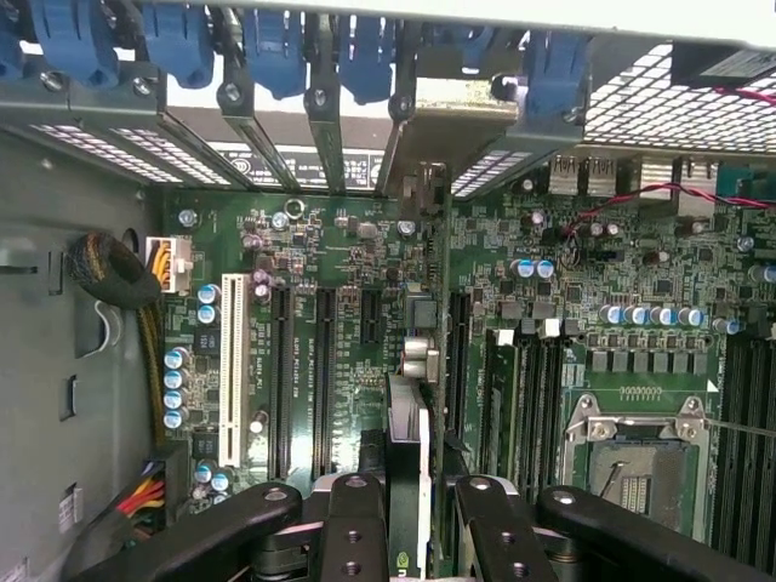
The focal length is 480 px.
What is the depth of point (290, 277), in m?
0.221
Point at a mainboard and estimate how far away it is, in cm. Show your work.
Pixel: (575, 340)
Endpoints: (165, 327), (726, 361)
Apparent size = √((726 − 165)² + (361 − 327)²) = 562 px
Physical size ≈ 27.4 cm
Distance = focal length × physical size ÷ apparent size = 480 × 27.4 ÷ 562 = 23.4 cm
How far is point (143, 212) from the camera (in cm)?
21.0
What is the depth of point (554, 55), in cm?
10.0
